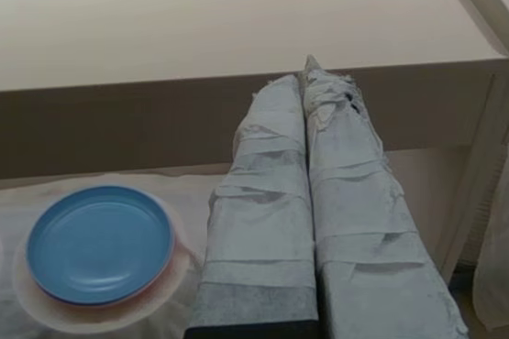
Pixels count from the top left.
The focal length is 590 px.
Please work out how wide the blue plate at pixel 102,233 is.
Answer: 18.7 cm.
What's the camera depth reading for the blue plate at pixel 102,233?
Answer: 80.5 cm.
